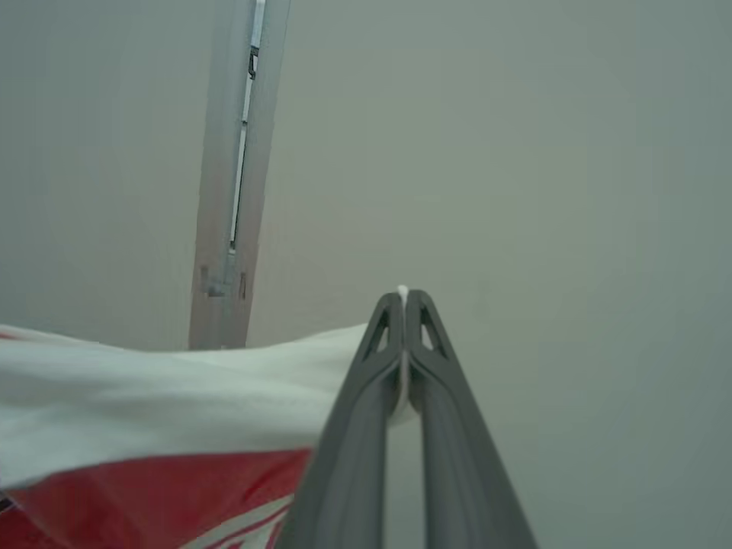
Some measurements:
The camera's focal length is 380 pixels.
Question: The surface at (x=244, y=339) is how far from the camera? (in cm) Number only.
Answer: 50.7

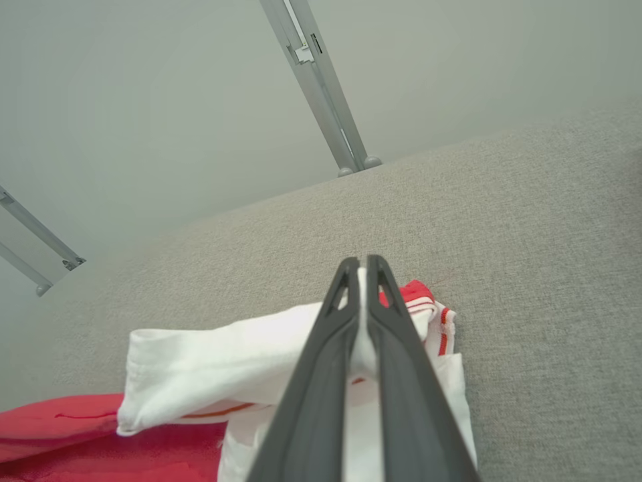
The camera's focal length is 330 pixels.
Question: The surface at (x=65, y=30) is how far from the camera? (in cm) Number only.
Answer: 67.6

